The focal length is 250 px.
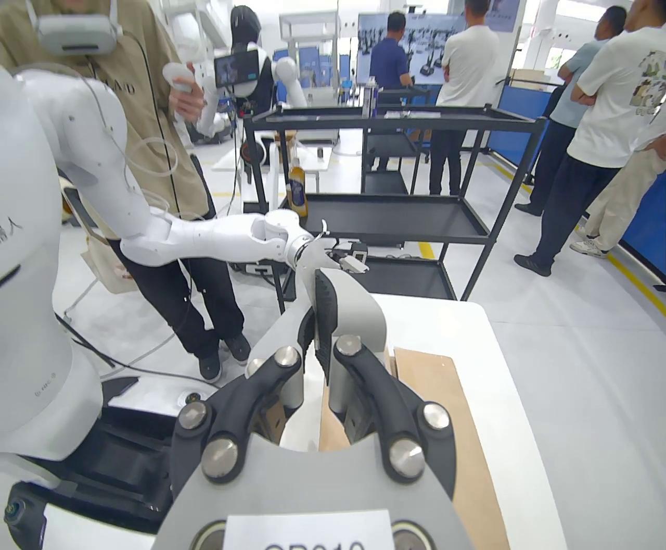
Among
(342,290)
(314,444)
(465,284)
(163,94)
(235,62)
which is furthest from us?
(465,284)

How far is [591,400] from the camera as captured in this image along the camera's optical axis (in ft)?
3.255

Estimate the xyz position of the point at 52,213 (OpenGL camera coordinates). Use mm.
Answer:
(-300, 71, -255)

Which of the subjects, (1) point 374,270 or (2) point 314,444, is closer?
(2) point 314,444

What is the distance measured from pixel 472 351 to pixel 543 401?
708 millimetres

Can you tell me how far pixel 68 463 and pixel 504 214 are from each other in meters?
1.250

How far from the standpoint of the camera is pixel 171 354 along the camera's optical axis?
1184 mm

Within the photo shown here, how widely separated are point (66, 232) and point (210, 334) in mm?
1965

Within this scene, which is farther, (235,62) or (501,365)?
(235,62)

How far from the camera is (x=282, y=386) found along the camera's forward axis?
0.080 metres

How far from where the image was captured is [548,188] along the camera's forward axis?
70.61 inches

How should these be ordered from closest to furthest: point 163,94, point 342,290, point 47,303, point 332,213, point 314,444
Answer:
1. point 342,290
2. point 47,303
3. point 314,444
4. point 163,94
5. point 332,213

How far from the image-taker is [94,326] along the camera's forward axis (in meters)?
1.283

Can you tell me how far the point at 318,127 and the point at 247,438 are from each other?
74.4 cm

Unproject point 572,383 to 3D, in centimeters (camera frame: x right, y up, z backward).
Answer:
(108.3, -46.5, -104.5)

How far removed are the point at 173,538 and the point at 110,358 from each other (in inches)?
58.05

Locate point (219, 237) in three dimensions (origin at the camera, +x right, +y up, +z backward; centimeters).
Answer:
(-21.8, 7.8, -50.9)

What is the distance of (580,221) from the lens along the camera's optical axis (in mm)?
1909

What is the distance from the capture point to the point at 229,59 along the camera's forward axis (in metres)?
1.155

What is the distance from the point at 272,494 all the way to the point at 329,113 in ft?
2.961

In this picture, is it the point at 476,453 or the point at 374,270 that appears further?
the point at 374,270

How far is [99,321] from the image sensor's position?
4.290 ft

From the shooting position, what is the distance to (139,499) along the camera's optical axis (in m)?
0.558
